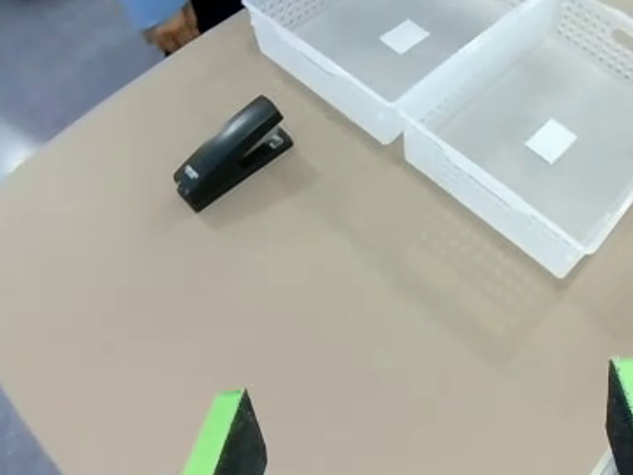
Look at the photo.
End to end, the stapler spans about 12 centimetres.
